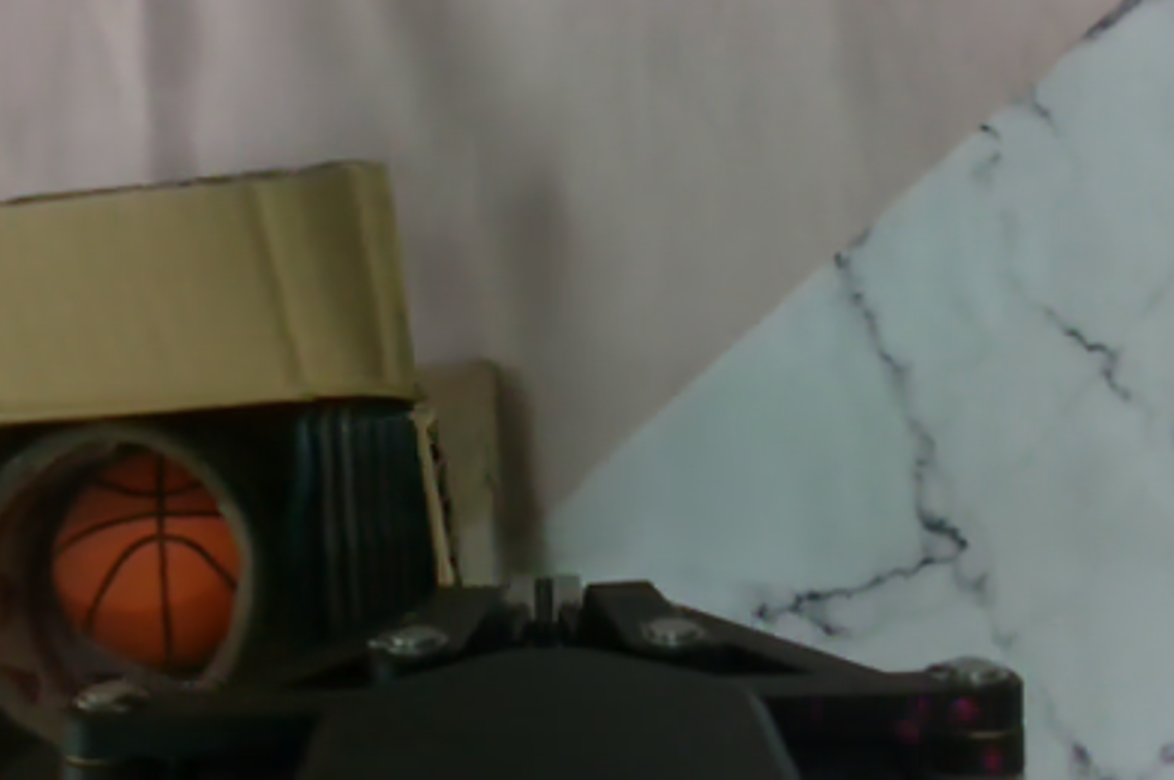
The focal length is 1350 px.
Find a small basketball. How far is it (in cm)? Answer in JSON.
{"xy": [148, 544], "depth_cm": 37.2}
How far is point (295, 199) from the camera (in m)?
0.27
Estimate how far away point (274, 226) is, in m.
0.27
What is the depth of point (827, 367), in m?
0.43
